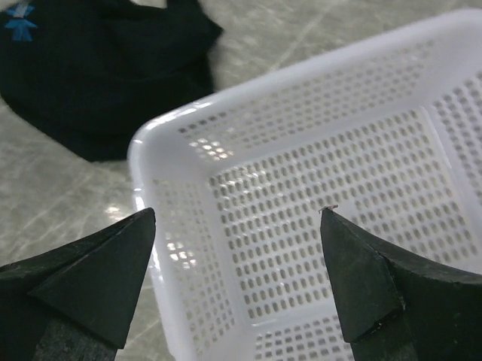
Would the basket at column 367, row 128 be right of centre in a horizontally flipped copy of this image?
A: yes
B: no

B: no

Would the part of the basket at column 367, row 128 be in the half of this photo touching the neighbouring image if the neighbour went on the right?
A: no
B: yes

B: yes

